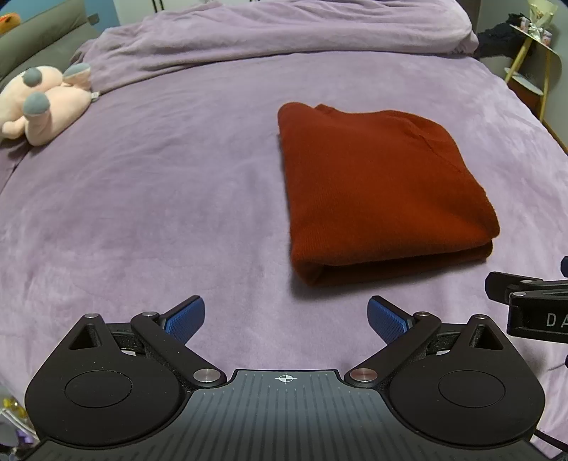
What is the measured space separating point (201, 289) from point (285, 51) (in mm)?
664

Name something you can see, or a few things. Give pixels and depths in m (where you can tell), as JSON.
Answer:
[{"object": "purple bed cover", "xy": [160, 199], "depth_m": 0.335}, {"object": "dark red knit garment", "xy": [383, 192], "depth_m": 0.229}, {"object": "pink plush toy", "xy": [43, 103]}]

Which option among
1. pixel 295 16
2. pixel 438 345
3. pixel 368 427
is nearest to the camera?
pixel 368 427

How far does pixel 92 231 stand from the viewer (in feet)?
1.025

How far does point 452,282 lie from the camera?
231mm

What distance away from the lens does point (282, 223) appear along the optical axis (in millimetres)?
291

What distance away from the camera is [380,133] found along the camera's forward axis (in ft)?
0.977

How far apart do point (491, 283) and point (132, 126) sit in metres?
0.633

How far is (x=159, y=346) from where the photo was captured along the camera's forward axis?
0.072 metres

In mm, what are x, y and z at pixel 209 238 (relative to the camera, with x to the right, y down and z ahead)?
(-82, 5, 291)

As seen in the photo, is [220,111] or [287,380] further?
[220,111]

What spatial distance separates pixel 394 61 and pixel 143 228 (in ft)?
2.309

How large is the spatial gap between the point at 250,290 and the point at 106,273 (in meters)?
0.190

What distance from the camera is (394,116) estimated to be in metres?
0.329

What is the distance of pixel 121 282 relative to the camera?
0.265 m

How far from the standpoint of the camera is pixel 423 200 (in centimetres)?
22.8

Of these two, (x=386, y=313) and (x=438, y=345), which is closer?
(x=438, y=345)

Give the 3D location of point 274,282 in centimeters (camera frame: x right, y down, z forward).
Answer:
(-0.8, 4.7, 25.3)
